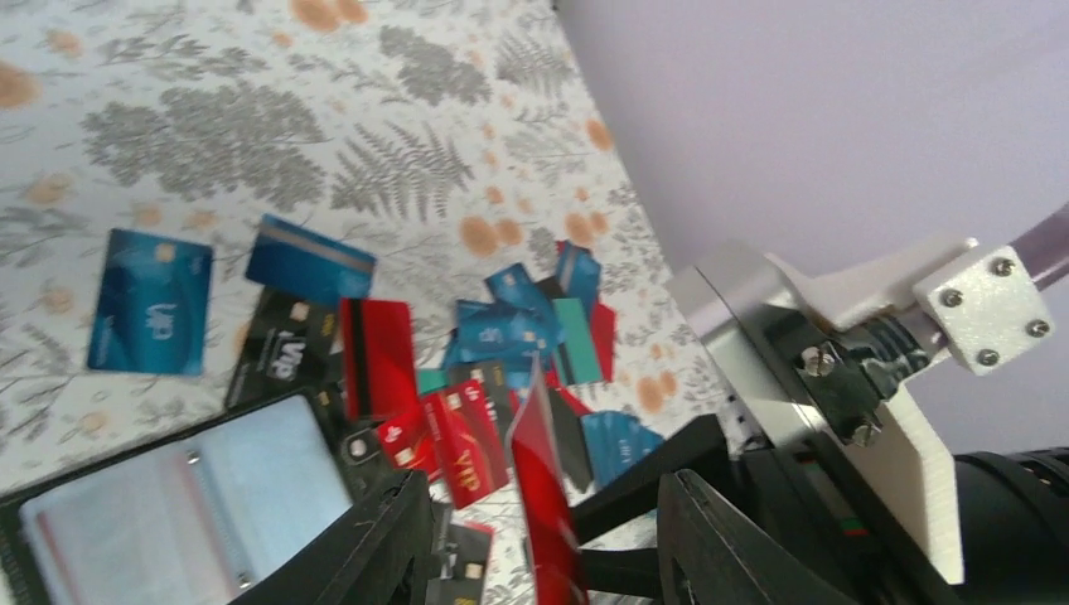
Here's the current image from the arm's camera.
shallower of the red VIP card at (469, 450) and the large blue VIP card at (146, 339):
large blue VIP card
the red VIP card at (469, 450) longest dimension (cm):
8
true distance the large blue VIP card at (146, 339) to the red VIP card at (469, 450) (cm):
22
